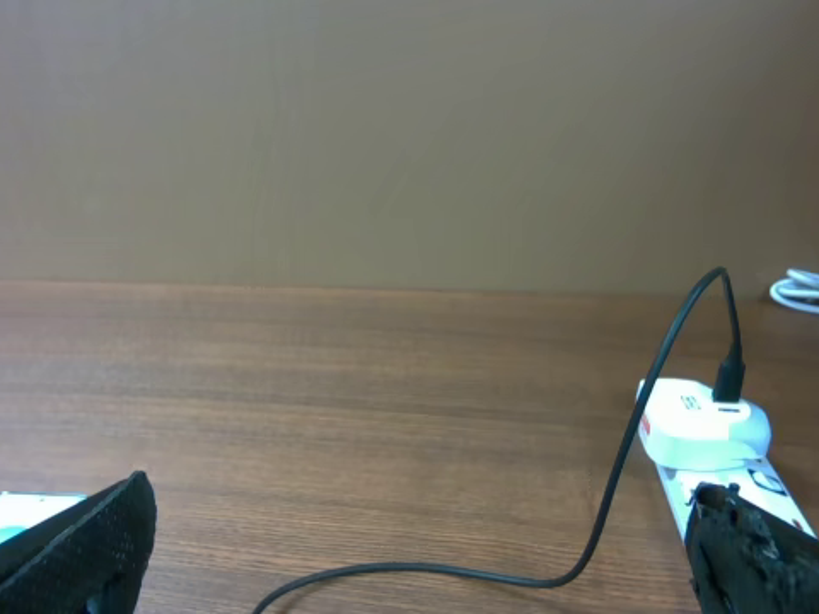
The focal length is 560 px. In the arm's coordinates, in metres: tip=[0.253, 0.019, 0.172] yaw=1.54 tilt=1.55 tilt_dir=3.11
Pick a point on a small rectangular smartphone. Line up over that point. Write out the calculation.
Small rectangular smartphone: pixel (16, 510)
Going straight down, the gripper lands: below the picture
Offset right in the picture ≈ -0.255 m
Offset up in the picture ≈ 0.179 m
Picture right, in the arm's axes = (cos(yaw), sin(yaw)) = (cos(1.54), sin(1.54)) = (0.031, 1.000)
Picture up, in the arm's axes = (-sin(yaw), cos(yaw)) = (-1.000, 0.031)
Move = offset right × picture right + offset up × picture up = -0.255 × (0.031, 1.000) + 0.179 × (-1.000, 0.031) = (-0.187, -0.249) m
Goal = tip + move = (0.253, 0.019) + (-0.187, -0.249) = (0.066, -0.230) m
Distance to move = √((-0.187)² + (-0.249)²) = 0.311 m
Lined up already (within 0.02 m)? 0.311 ≥ 0.02, so no
